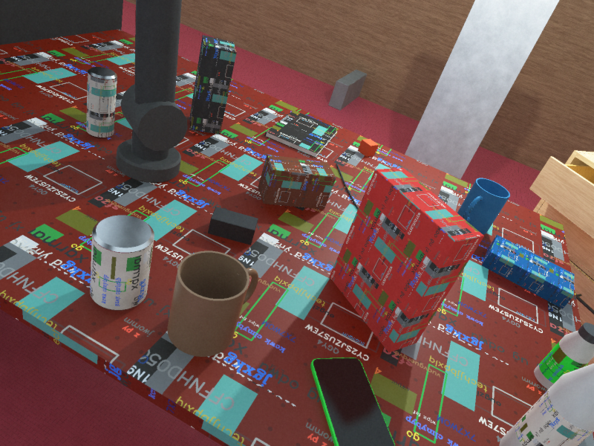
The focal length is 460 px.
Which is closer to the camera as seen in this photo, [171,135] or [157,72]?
[157,72]

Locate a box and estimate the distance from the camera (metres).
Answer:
[529, 271], 0.929 metres

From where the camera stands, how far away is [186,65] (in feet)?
4.751

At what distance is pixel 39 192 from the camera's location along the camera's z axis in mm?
770

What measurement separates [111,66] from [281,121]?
493mm

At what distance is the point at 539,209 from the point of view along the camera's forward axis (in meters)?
1.812

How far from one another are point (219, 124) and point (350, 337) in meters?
0.634

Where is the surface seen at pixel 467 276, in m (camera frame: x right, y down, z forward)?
(0.340, 0.106, 0.925)

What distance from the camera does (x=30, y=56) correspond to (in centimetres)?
118.6

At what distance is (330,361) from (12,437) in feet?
3.195

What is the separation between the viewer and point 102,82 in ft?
2.915

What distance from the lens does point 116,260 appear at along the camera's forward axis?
1.859ft

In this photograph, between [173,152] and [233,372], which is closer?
[233,372]

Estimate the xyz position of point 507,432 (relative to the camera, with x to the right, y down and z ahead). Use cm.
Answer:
(27.9, 27.8, 61.4)

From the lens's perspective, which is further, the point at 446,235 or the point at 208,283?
the point at 208,283

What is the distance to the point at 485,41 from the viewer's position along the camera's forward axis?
2204 mm

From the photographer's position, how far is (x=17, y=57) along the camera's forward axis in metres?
1.158

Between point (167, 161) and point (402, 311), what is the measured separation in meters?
0.522

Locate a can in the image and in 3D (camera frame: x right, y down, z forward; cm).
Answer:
(120, 262), at (-21.6, 4.8, 56.9)
